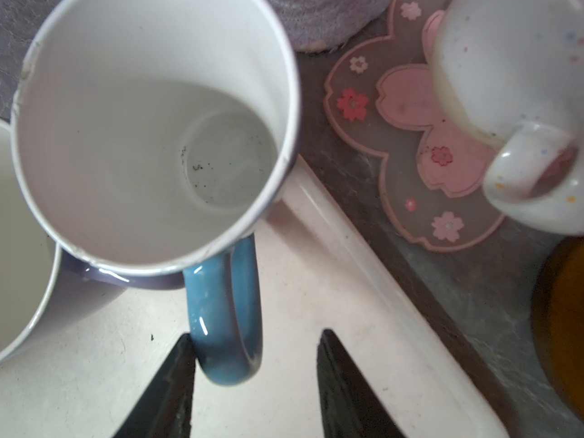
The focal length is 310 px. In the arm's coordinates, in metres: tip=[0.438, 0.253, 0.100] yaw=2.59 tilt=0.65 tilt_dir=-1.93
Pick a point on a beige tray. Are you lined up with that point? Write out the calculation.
Beige tray: pixel (86, 384)
Spot straight below the gripper: (253, 353)
Error right in the image ≈ -0.114 m
Error up in the image ≈ -0.050 m
Image right, in the arm's axes = (cos(yaw), sin(yaw)) = (cos(2.59), sin(2.59)) = (-0.852, 0.524)
Image up, in the arm's axes = (-sin(yaw), cos(yaw)) = (-0.524, -0.852)
Move = error right * image right + error up * image up = -0.114 * (-0.852, 0.524) + (-0.050) * (-0.524, -0.852) = (0.123, -0.017) m
Goal = tip + move = (0.438, 0.253) + (0.123, -0.017) = (0.561, 0.236) m
Distance to move = sqrt(0.123^2 + (-0.017)^2) = 0.124 m
Lined up (within 0.02 m)? 0.124 >= 0.02, so no
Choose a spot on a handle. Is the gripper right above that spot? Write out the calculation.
Handle: pixel (227, 323)
Spot straight below the gripper: (253, 353)
Error right in the image ≈ -0.007 m
Error up in the image ≈ 0.011 m
Image right, in the arm's axes = (cos(yaw), sin(yaw)) = (cos(2.59), sin(2.59)) = (-0.852, 0.524)
Image up, in the arm's axes = (-sin(yaw), cos(yaw)) = (-0.524, -0.852)
Move = error right * image right + error up * image up = -0.007 * (-0.852, 0.524) + 0.011 * (-0.524, -0.852) = (0.000, -0.013) m
Goal = tip + move = (0.438, 0.253) + (0.000, -0.013) = (0.438, 0.240) m
Distance to move = sqrt(0.000^2 + (-0.013)^2) = 0.013 m
Lined up (within 0.02 m)? 0.013 < 0.02, so yes
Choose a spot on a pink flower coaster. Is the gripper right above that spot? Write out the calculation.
Pink flower coaster: pixel (406, 110)
Spot straight below the gripper: (253, 353)
Error right in the image ≈ 0.076 m
Error up in the image ≈ 0.100 m
Image right, in the arm's axes = (cos(yaw), sin(yaw)) = (cos(2.59), sin(2.59)) = (-0.852, 0.524)
Image up, in the arm's axes = (-sin(yaw), cos(yaw)) = (-0.524, -0.852)
Move = error right * image right + error up * image up = 0.076 * (-0.852, 0.524) + 0.100 * (-0.524, -0.852) = (-0.117, -0.045) m
Goal = tip + move = (0.438, 0.253) + (-0.117, -0.045) = (0.321, 0.208) m
Distance to move = sqrt((-0.117)^2 + (-0.045)^2) = 0.125 m
Lined up (within 0.02 m)? 0.125 >= 0.02, so no
